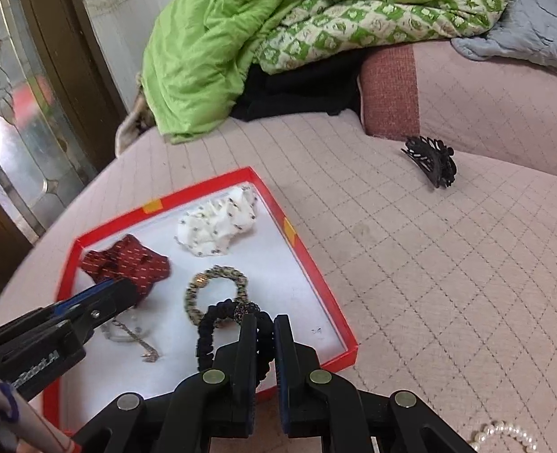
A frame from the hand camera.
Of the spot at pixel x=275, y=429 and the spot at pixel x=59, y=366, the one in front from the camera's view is the spot at pixel x=59, y=366.
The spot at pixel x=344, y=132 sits 44.4 cm from the camera.
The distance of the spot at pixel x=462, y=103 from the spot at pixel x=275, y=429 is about 50.6 cm.
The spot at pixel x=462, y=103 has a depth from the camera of 35.2 cm.
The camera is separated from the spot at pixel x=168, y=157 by 47.4 cm.
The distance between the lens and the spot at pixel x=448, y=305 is 19.5 cm.
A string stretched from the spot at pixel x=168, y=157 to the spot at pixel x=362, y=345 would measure 44.9 cm.
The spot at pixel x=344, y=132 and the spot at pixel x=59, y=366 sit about 47.3 cm from each other.
